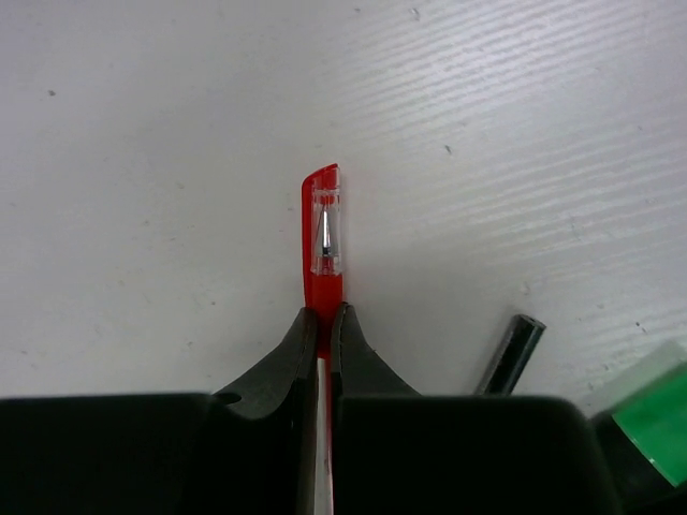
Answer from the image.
the spot at <442, 305> camera depth: 149 millimeters
true distance the spot at <554, 40> to the spot at <244, 120>: 104 millimeters
the spot at <554, 40> camera range: 128 millimeters
depth gap the spot at <129, 141> vs the spot at <524, 279>: 21 millimeters
spatial distance the spot at <129, 141> to the spot at <442, 305>: 134 millimeters
